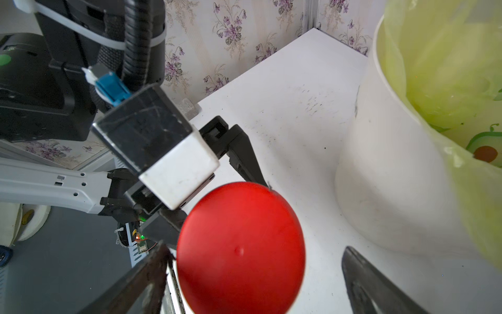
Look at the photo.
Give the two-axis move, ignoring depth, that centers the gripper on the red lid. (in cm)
Needs 0.7 cm to the left and 0.5 cm up to point at the red lid.

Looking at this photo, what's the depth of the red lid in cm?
9.2 cm or so.

